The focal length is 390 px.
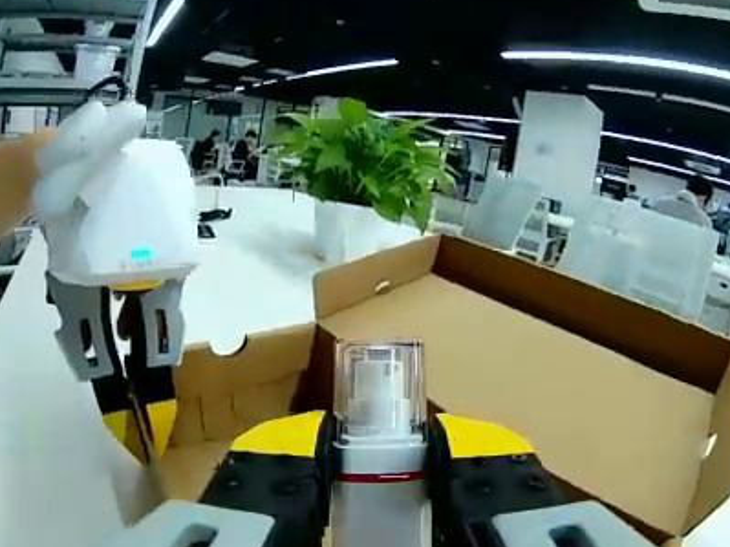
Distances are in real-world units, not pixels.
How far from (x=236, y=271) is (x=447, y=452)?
62.5cm

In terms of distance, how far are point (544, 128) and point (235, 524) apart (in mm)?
5727

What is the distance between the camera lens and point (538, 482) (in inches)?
2.75

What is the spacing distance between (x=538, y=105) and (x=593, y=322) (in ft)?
18.17

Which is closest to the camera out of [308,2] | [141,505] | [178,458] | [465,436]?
[465,436]

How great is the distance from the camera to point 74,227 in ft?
0.36

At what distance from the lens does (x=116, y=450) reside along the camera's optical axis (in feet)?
0.74

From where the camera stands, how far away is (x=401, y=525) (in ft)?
0.31

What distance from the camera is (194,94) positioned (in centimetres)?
472.5

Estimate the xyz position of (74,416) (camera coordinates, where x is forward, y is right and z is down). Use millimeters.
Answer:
(240, -243, 126)

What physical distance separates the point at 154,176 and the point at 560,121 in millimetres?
5742

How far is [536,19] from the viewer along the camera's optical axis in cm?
267.5

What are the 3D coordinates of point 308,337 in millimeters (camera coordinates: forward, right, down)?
(299, -44, 51)

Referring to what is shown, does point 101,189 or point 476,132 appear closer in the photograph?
point 101,189

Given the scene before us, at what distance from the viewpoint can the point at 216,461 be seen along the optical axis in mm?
249

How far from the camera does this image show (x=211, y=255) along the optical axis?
0.72m

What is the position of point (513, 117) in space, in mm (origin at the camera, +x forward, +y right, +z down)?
(4630, 2007, -2067)

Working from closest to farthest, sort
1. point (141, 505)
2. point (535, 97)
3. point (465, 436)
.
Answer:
point (465, 436)
point (141, 505)
point (535, 97)

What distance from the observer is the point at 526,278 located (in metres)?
0.32

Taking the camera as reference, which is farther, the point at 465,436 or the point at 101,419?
the point at 101,419

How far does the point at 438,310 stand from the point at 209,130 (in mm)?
5532

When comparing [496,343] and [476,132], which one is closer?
[496,343]

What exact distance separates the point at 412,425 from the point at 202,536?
6.9 cm
